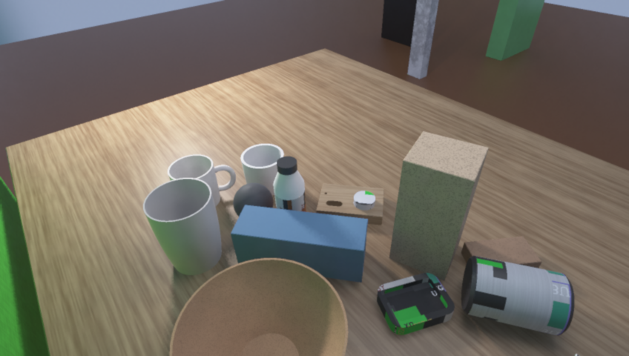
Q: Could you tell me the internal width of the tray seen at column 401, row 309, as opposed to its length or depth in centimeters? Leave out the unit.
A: 5
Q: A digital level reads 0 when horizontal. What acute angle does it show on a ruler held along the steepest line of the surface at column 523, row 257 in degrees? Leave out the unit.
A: 0
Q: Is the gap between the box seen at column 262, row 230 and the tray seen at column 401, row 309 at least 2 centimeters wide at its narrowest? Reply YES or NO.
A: YES.
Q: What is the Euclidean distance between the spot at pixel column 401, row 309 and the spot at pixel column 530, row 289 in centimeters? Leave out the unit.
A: 15
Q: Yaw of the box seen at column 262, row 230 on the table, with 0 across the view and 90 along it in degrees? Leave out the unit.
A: 11
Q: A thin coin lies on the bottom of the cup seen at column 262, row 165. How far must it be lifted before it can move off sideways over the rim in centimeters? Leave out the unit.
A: 6
